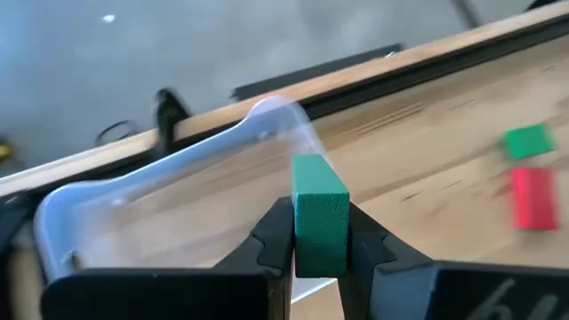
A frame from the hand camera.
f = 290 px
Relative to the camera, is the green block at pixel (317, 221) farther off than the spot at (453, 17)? No
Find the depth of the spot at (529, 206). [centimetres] About 27.8 cm
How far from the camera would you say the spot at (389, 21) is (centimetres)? About 137.1 cm
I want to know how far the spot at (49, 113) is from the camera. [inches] About 48.0 in
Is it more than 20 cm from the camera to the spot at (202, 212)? Yes
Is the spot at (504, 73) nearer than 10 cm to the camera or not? No
